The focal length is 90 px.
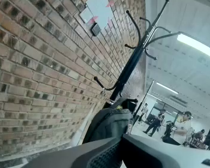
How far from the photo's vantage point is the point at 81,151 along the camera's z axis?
2.62 inches

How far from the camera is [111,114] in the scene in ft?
1.144

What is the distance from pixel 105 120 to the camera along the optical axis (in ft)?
1.090

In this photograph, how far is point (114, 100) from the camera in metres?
0.467

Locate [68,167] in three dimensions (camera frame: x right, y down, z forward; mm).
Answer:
(-27, 55, 46)

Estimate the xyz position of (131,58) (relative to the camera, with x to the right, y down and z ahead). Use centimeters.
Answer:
(14.6, -14.2, 48.7)

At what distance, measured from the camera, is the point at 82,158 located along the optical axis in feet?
0.184

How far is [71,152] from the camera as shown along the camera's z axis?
6.4 cm

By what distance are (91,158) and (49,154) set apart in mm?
35

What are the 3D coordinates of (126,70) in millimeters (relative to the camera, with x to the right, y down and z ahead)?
(117, -78, 482)

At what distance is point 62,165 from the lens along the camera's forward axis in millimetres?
46

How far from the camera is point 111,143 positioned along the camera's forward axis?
0.081 m

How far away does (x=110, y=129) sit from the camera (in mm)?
319
